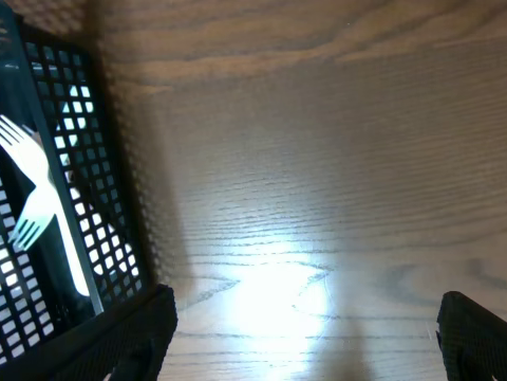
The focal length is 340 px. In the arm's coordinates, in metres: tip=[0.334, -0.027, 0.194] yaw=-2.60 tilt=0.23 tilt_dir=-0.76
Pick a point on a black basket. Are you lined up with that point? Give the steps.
Black basket: at (34, 80)
Where the gripper would land: (320, 181)
Offset right in the image ~ -0.180 m
Offset up in the image ~ 0.075 m
Image right, in the arm's axes = (cos(yaw), sin(yaw)) = (cos(-2.60), sin(-2.60)) = (-0.857, -0.516)
Image up, in the arm's axes = (-sin(yaw), cos(yaw)) = (0.516, -0.857)
Move = offset right * image right + offset up * image up = -0.180 * (-0.857, -0.516) + 0.075 * (0.516, -0.857) = (0.193, 0.029) m
New position = tip + move = (0.334, -0.027) + (0.193, 0.029) = (0.527, 0.002) m
Length of the move = sqrt(0.193**2 + 0.029**2) = 0.195 m
Lined up (within 0.02 m)? 0.195 >= 0.02, so no
